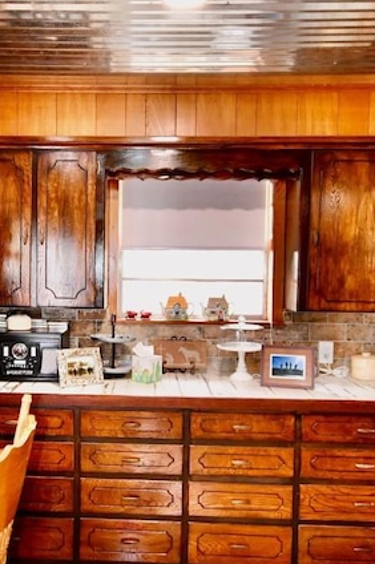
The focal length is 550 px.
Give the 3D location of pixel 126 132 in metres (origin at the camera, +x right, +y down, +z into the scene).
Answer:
(-0.38, -0.89, 3.32)

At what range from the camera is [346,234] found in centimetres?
344

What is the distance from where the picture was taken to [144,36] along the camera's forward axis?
104 inches

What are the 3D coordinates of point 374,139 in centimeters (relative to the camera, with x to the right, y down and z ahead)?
(105, -82, 338)

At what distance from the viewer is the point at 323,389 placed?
3.26 m

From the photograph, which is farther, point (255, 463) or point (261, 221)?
point (261, 221)

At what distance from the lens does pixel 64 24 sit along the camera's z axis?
249 cm

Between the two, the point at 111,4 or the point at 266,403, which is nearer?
the point at 111,4

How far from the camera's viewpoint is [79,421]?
116 inches

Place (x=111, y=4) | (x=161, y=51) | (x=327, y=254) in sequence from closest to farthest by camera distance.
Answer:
(x=111, y=4) < (x=161, y=51) < (x=327, y=254)

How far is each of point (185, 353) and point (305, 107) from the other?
167 centimetres

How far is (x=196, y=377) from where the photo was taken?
3534 mm

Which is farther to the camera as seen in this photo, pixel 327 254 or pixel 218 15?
pixel 327 254

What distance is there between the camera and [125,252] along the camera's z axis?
394 centimetres

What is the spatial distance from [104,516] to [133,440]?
0.45 m

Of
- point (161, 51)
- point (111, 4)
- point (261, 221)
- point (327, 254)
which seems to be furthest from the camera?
point (261, 221)

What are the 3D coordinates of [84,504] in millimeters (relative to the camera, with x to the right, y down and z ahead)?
(-575, 1228, 2952)

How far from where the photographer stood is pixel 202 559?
2994mm

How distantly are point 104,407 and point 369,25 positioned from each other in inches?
88.2

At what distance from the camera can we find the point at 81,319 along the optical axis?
3624 mm

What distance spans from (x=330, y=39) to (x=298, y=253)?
119 centimetres

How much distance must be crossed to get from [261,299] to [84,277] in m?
1.30

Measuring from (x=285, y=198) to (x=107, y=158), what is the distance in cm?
119
